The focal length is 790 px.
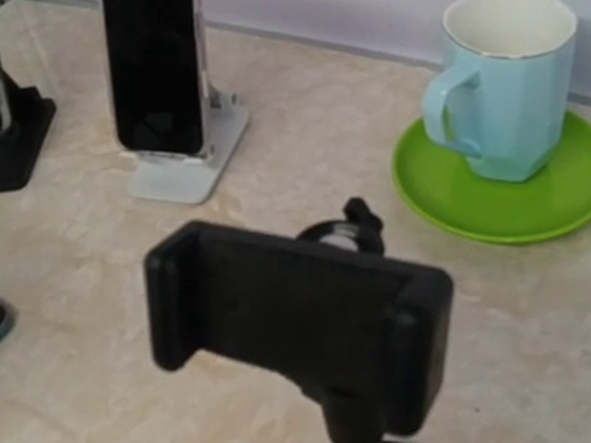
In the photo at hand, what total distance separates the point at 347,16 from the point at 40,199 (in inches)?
12.27

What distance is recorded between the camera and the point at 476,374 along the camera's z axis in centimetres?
43.0

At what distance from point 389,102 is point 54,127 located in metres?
0.29

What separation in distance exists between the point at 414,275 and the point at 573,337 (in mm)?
301

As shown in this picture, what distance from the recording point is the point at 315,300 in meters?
0.19

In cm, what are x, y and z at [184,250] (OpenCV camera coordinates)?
(-2.7, 0.7, 19.2)

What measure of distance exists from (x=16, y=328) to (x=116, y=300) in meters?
0.07

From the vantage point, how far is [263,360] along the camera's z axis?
0.20 meters

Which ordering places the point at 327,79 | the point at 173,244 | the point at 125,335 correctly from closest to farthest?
the point at 173,244
the point at 125,335
the point at 327,79

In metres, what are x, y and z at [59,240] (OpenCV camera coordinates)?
(-0.171, 0.013, 0.557)

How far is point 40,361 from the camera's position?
0.48 metres

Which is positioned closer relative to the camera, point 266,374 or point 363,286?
point 363,286

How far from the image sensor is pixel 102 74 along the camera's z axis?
713mm

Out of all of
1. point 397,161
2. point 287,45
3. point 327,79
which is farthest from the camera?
point 287,45

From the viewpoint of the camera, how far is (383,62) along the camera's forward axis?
26.02 inches

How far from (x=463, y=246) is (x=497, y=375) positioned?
0.10 metres

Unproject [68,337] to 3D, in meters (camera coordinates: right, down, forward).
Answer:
(-0.146, 0.074, 0.490)

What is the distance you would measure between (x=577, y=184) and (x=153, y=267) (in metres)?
0.40

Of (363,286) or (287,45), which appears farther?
(287,45)

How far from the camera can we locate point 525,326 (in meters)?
0.45

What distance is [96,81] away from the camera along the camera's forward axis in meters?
0.71

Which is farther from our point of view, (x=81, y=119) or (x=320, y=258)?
(x=81, y=119)

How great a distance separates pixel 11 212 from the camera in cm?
58.9
